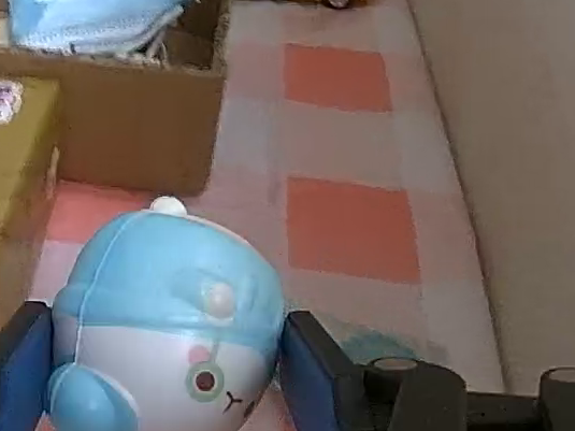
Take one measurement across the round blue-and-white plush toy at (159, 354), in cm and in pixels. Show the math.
Real size ≈ 3.8 cm
Edge pixels: (56, 296), (254, 408)
Size in pixels = √((254 - 56)² + (408 - 296)²) = 227 px
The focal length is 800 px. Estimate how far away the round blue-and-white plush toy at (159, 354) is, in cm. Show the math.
Depth = focal length · real size / size in pixels = 800 · 3.8 / 227 = 13.4 cm
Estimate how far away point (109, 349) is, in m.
0.123
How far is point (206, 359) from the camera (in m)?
0.123
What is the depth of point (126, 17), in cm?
35.8
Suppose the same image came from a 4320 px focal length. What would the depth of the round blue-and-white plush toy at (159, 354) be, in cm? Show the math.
Depth = focal length · real size / size in pixels = 4320 · 3.8 / 227 = 72.3 cm
